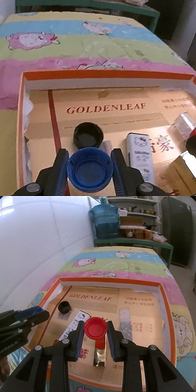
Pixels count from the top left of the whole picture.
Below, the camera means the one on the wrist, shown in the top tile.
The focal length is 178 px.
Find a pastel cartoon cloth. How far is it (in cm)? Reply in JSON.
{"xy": [63, 45], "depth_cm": 36.0}
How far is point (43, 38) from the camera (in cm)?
37.6
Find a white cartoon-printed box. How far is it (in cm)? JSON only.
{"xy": [140, 157], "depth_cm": 16.8}
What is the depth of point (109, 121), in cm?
21.5
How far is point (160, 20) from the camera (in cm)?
185.5
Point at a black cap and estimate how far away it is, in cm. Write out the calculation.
Location: (88, 135)
Edge pixels: (73, 136), (103, 133)
Span in pixels = √((103 − 73)² + (136 − 133)²) = 30 px
Actual span ≈ 3.1 cm
Depth = focal length × actual span / span in pixels = 178 × 3.1 / 30 = 18.4 cm
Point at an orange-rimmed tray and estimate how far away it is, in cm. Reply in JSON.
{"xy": [107, 75], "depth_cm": 25.1}
